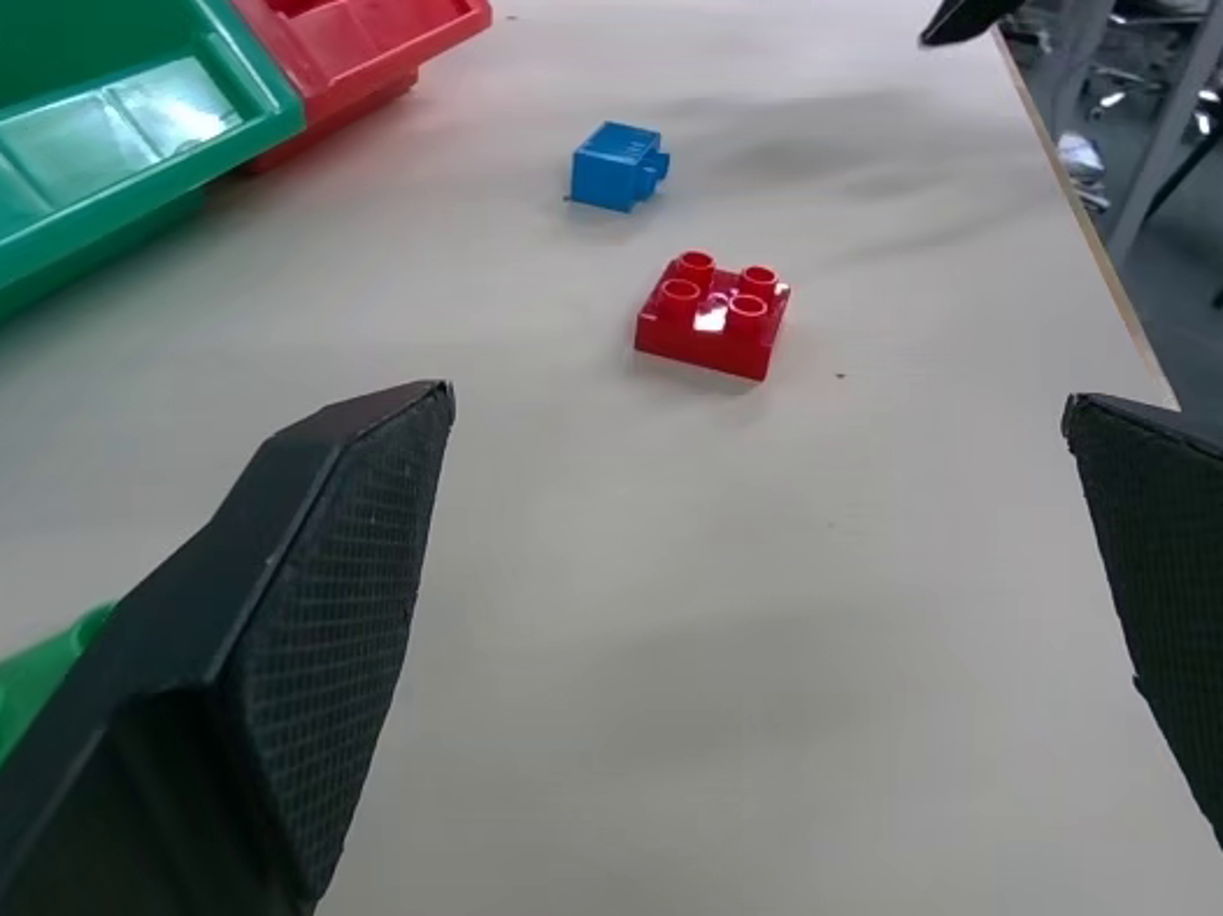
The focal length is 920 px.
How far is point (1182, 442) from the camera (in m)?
0.081
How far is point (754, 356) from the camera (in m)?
0.211
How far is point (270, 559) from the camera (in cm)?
6.3
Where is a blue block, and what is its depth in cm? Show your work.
Pixel: (621, 161)
Edges: (575, 157), (664, 177)
Apparent span = sqrt((664 - 575)^2 + (177 - 157)^2) = 91 px
True span: about 2.9 cm
Distance = focal length * true span / apparent span = 920 * 2.9 / 91 = 29.3 cm
